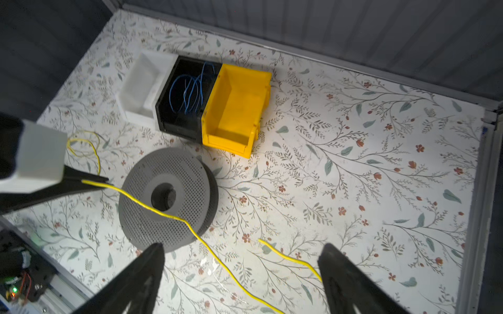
Q: Tell me how far into the scene the yellow plastic bin seen at (236, 108) sits, measured from the camera.
A) 66.3 cm
B) 46.4 cm
A: B) 46.4 cm
Q: What lateral offset do the fingertips have to make up to be aligned with the yellow plastic bin seen at (236, 108)?
A: 1.0 cm left.
Q: What left-right shift would put the TCP in line with the black plastic bin seen at (177, 127)?
A) 15.3 cm left
B) 15.3 cm right
A: A) 15.3 cm left
Q: What's the remaining forward stroke to the black plastic bin seen at (177, 127)?
A) 14.8 cm
B) 9.7 cm
C) 22.6 cm
D) 34.6 cm
A: D) 34.6 cm
